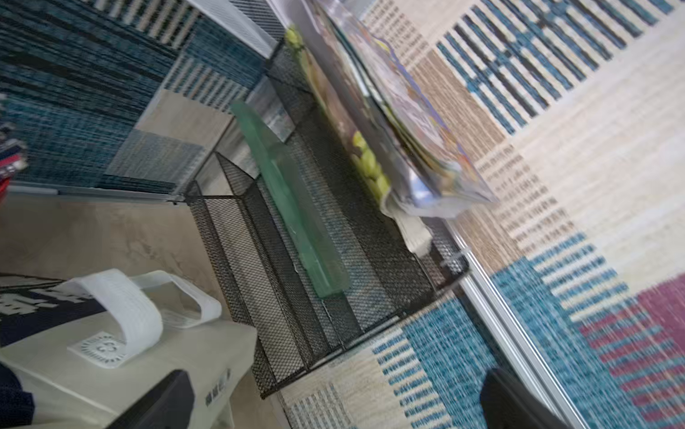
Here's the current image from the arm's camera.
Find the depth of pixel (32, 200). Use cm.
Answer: 40.5
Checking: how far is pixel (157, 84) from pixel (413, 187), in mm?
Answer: 435
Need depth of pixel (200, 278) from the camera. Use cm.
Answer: 53.6
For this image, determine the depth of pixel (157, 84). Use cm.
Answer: 44.0
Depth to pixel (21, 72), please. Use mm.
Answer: 342
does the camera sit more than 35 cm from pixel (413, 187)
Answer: No.
